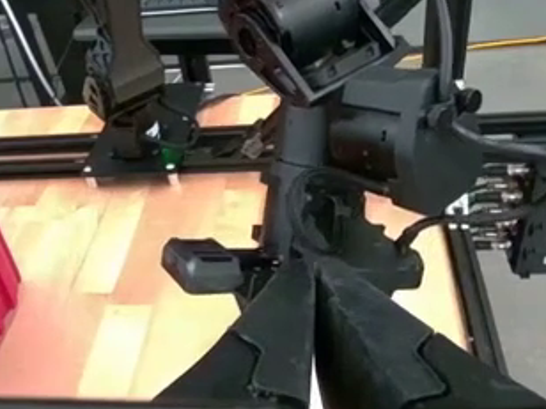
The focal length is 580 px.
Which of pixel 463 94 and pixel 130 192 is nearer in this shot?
pixel 463 94

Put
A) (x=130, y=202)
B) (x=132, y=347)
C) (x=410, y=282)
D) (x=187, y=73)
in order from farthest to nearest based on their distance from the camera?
(x=187, y=73), (x=130, y=202), (x=132, y=347), (x=410, y=282)

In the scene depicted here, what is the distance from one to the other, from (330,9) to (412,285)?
193mm

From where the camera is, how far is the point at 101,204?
69.2cm

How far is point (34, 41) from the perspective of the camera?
100.3 centimetres

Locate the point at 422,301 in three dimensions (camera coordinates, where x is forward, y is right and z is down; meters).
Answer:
(0.543, 0.139, 0.090)

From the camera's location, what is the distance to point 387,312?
0.082 meters

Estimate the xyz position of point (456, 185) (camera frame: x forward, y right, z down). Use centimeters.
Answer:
(33.0, 10.4, -1.1)

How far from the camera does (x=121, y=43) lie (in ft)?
1.922

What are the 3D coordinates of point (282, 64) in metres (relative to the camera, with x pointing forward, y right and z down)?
(0.328, 0.005, -0.081)

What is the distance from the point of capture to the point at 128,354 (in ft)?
1.716

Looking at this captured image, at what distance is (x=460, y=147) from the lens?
322 millimetres

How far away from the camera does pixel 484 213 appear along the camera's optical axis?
0.703m

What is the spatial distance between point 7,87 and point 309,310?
3194 mm

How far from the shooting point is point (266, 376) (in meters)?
0.064

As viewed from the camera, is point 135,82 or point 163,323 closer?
point 163,323

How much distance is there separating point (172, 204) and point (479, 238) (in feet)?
1.243

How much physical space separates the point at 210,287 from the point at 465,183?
16.2 centimetres

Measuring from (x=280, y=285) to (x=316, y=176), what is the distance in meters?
0.269

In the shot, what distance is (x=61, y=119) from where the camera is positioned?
0.851 meters

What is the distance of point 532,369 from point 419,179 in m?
1.365

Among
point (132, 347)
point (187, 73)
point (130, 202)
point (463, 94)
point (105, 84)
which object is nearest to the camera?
point (463, 94)

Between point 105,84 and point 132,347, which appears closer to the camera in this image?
point 132,347
